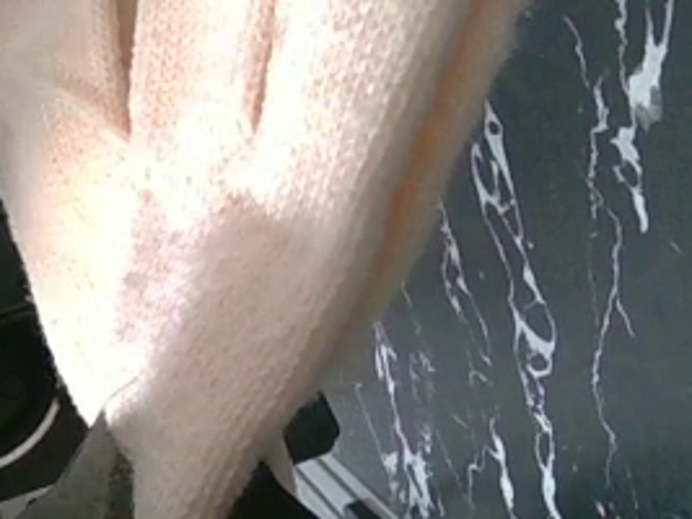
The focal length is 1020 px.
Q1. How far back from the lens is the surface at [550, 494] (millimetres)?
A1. around 354 mm

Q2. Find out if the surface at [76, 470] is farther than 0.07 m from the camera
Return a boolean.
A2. true

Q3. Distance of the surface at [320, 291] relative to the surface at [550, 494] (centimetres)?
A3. around 27.5 cm

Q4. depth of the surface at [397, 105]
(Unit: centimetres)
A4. around 9.6 cm

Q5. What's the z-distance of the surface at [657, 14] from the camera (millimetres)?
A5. around 243 mm

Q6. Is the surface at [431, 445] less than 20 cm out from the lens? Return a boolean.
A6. false

